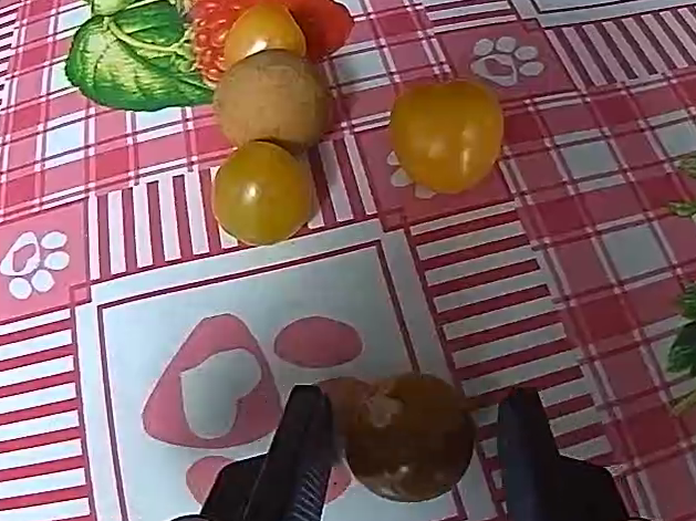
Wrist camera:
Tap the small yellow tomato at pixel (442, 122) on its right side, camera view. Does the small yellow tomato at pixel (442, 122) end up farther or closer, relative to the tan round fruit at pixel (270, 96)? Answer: closer
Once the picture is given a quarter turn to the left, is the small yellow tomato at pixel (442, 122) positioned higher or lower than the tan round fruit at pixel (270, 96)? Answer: higher
